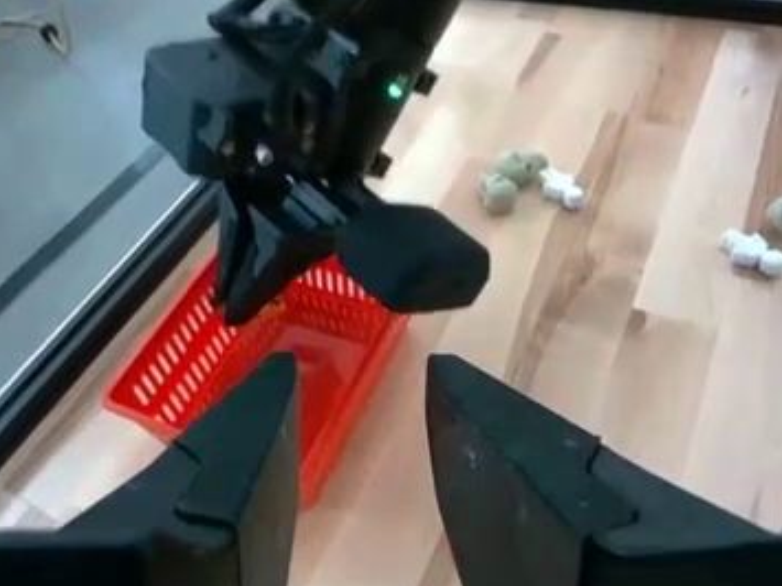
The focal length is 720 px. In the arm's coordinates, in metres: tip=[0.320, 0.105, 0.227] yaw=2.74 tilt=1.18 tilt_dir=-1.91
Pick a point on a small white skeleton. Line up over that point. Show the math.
Small white skeleton: pixel (745, 245)
Where the gripper would land: below the image
Offset right in the image ~ 0.208 m
Offset up in the image ~ 0.229 m
Image right, in the arm's axes = (cos(yaw), sin(yaw)) = (cos(2.74), sin(2.74)) = (-0.920, 0.391)
Image up, in the arm's axes = (-sin(yaw), cos(yaw)) = (-0.391, -0.920)
Move = offset right * image right + offset up * image up = 0.208 * (-0.920, 0.391) + 0.229 * (-0.391, -0.920) = (-0.281, -0.129) m
Target = tip + move = (0.320, 0.105) + (-0.281, -0.129) = (0.039, -0.024) m
Length of the move = sqrt((-0.281)**2 + (-0.129)**2) = 0.309 m
Already lined up (within 0.02 m)? 0.309 >= 0.02, so no
